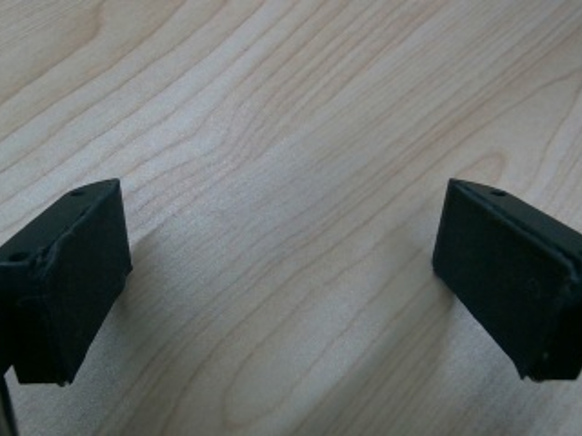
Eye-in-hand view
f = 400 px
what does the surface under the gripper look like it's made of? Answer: it looks like light wood, or something with a wood grain finish.
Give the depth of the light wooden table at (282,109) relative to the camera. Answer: About 12.4 centimetres.
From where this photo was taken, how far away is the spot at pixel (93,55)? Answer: About 12.5 centimetres.
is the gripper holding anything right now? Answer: no, its fingers are open with nothing between them.
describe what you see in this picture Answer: two black gripper fingers come in from the left and right sides, spread apart. below them is a pale surface with a wavy wood grain pattern, and there's nothing else sitting on it in view.
